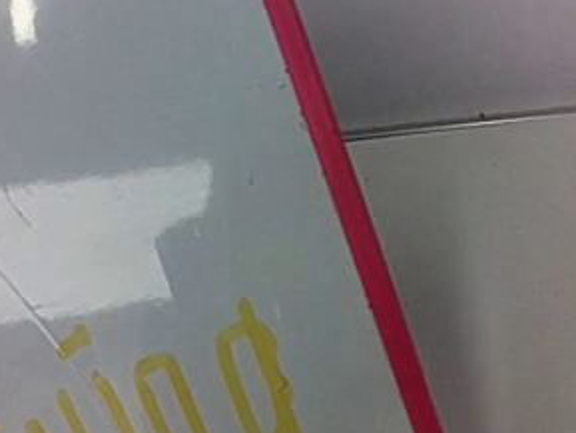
> distance from camera to pixel (533, 12)?
455 mm
> I'm wondering how far pixel (341, 6) is from pixel (286, 306).
399 mm
> how far away is pixel (447, 68) from the camera in this shot
503 mm
> Which sits further from the lens, pixel (341, 6) or pixel (186, 274)?
pixel (341, 6)
> Please report the distance between the lens and pixel (176, 194).
127 mm
> What distance separates pixel (447, 68) from pixel (176, 194)?
416 mm
> Which of pixel (286, 306) and pixel (355, 128) is at the greater distance from the camera?
pixel (355, 128)
> Pixel (355, 128) from pixel (186, 274), distance?
443 mm
